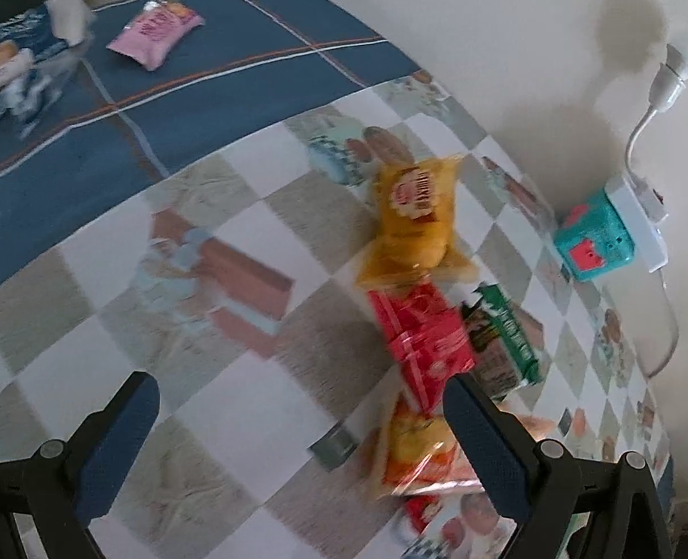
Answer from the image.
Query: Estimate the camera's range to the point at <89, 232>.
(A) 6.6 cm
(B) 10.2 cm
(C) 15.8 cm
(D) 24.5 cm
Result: C
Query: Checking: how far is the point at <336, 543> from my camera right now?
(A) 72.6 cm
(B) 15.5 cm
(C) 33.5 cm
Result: B
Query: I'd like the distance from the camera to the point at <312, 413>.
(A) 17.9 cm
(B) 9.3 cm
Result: A
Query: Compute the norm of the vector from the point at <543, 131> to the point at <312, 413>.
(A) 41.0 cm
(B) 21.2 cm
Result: A
